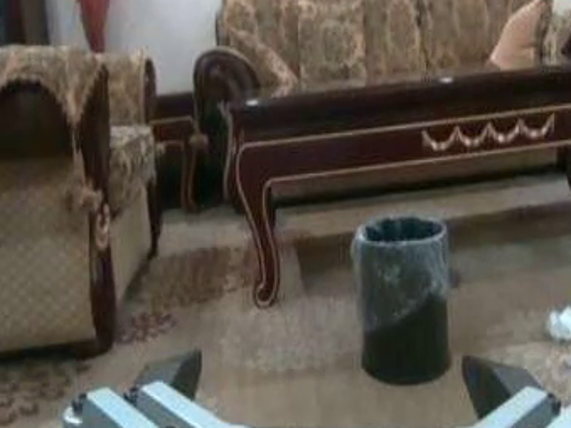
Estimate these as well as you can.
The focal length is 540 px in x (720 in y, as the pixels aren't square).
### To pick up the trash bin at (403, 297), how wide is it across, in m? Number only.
0.21

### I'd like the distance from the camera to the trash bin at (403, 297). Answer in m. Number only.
1.25

